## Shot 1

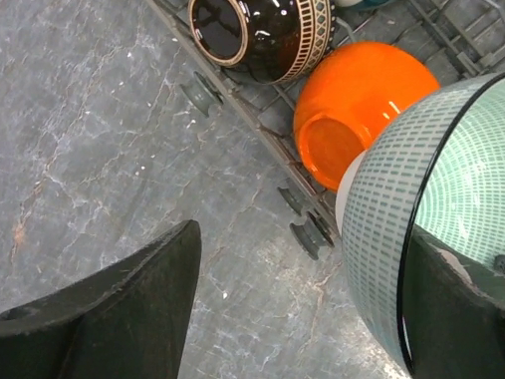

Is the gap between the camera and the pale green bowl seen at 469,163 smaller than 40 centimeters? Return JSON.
{"estimate": true}

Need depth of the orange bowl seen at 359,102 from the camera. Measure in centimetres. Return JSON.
{"estimate_cm": 25.5}

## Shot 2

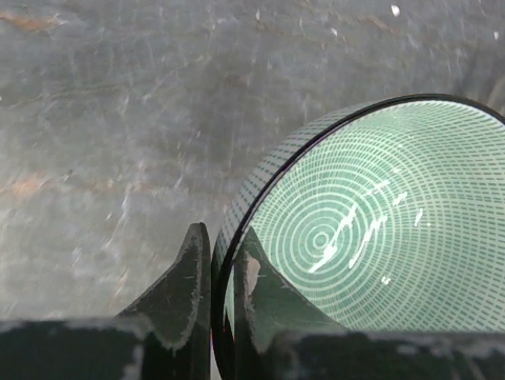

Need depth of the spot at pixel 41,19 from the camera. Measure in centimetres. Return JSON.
{"estimate_cm": 26.8}

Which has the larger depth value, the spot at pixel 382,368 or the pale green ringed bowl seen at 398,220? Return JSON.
{"estimate": "pale green ringed bowl seen at 398,220"}

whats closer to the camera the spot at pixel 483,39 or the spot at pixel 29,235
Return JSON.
{"estimate": "spot at pixel 29,235"}

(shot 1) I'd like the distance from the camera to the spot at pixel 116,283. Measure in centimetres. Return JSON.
{"estimate_cm": 9.4}

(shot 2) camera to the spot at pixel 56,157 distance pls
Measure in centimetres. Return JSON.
{"estimate_cm": 27.8}

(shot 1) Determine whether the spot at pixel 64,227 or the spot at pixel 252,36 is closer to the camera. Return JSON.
{"estimate": "spot at pixel 252,36"}

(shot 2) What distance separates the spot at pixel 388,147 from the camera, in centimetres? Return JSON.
{"estimate_cm": 15.8}

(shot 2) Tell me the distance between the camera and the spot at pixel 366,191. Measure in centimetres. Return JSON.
{"estimate_cm": 16.8}

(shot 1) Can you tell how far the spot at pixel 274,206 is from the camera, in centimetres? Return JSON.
{"estimate_cm": 36.6}

